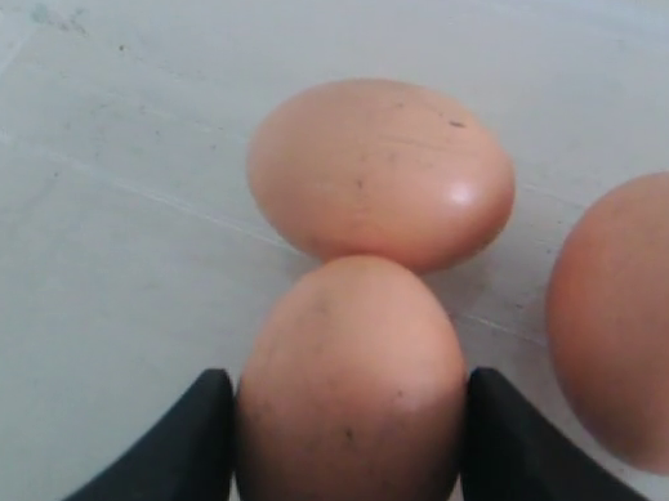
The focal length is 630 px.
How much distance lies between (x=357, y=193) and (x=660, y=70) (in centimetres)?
11.2

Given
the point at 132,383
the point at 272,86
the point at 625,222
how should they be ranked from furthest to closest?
1. the point at 272,86
2. the point at 132,383
3. the point at 625,222

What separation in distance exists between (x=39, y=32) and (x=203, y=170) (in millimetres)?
84

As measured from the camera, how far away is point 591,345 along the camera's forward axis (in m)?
0.111

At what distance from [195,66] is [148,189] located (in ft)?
0.147

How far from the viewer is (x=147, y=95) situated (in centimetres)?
19.7

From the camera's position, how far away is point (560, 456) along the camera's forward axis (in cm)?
8.6

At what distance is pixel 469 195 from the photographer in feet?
0.394

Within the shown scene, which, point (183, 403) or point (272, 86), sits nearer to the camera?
point (183, 403)

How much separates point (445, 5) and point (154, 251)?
11.6 centimetres

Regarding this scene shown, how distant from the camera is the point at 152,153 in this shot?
187 mm

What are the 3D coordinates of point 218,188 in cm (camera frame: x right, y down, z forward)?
(-3.2, -1.7, 17.9)

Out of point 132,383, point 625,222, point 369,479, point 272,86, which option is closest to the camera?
point 369,479

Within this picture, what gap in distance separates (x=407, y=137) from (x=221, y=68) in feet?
0.321

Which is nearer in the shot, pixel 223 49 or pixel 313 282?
pixel 313 282

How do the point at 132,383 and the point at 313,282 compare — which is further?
the point at 132,383

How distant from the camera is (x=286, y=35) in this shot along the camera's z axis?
201 millimetres

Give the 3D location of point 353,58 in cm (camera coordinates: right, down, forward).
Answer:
(0.6, -5.8, 19.3)

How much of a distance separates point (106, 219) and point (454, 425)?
0.394 ft

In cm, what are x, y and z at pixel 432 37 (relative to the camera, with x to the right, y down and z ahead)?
(3.0, -6.5, 19.2)

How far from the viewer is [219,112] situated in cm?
19.1

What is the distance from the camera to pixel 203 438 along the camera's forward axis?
95 millimetres

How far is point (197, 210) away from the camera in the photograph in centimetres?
17.7
